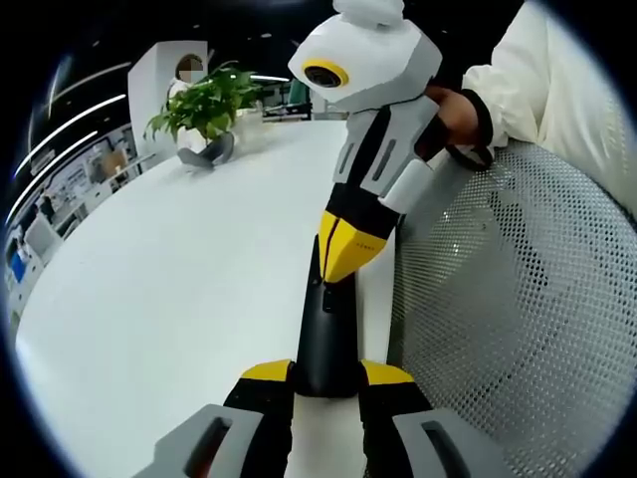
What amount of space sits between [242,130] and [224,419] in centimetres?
64.9

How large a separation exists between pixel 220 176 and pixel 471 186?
46.8cm

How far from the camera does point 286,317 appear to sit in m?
0.152

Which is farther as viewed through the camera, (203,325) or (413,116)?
(203,325)

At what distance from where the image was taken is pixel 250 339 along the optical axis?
13.7 cm

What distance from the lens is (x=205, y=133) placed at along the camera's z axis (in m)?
0.469

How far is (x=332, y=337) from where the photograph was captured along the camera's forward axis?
125mm

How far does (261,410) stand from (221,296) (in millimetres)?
125

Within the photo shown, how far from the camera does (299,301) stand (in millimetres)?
163

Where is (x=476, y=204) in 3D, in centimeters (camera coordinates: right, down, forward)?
(12.7, -4.4, 14.6)

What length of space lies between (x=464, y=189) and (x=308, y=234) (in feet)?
0.558

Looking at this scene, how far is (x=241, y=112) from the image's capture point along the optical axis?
45.7 centimetres

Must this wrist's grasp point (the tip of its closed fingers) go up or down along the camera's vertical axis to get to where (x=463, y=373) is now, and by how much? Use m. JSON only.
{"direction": "down", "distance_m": 0.027}

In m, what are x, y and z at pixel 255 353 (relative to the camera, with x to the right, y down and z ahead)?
(-0.051, 0.068, 0.129)

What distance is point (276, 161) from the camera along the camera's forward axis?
0.451 metres

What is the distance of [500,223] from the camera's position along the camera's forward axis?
0.120 metres

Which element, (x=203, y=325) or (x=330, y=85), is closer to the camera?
(x=330, y=85)

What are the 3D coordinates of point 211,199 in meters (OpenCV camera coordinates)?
(-0.204, -0.097, 0.316)

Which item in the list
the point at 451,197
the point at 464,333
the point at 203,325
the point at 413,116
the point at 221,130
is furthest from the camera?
the point at 221,130

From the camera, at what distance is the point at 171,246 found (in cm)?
22.2

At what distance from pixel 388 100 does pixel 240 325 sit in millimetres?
186

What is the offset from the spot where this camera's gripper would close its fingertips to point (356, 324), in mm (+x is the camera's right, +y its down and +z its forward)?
(22, -2, 18)

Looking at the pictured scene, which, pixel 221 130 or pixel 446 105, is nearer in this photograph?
pixel 446 105

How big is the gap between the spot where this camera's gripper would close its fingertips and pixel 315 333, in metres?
0.008

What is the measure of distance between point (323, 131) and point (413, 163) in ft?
2.759

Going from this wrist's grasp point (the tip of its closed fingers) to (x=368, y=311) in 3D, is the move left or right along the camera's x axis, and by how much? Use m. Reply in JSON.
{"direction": "right", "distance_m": 0.033}

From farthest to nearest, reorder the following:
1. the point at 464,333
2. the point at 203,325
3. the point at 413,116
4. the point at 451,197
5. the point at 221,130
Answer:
the point at 221,130 → the point at 451,197 → the point at 203,325 → the point at 464,333 → the point at 413,116
